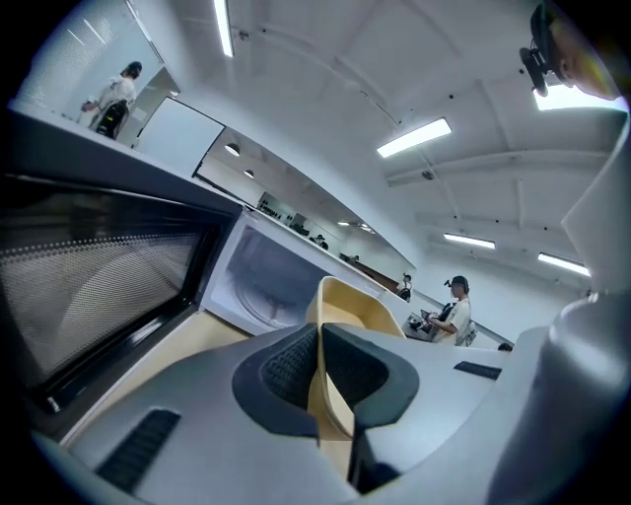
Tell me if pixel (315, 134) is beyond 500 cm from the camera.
nope
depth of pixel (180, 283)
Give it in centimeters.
The camera is 18 cm from pixel (180, 283).
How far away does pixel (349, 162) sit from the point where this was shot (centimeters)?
Looks like 284 cm.
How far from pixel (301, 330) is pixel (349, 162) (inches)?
It's about 136 in.
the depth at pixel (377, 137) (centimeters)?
That's 227 cm.
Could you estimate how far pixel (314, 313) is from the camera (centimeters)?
I'd estimate 13 cm.
